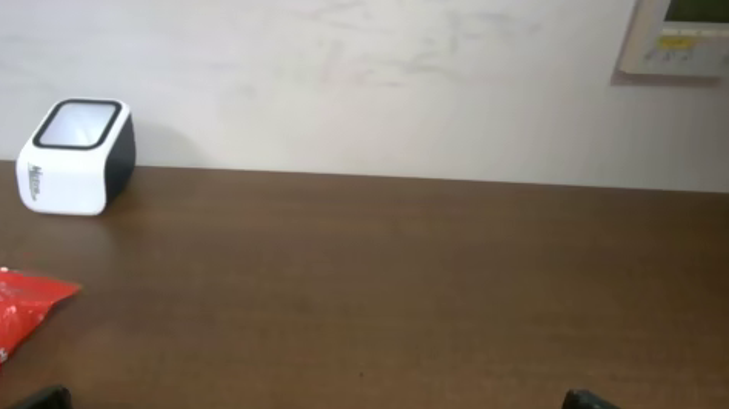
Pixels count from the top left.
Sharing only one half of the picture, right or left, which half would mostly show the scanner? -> left
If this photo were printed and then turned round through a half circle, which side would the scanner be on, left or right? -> right
